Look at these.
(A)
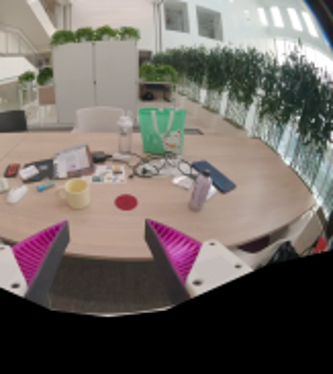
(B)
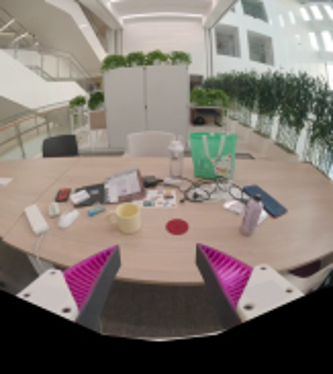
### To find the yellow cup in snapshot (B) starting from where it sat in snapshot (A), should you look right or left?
Right

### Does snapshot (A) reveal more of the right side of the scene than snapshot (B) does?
Yes

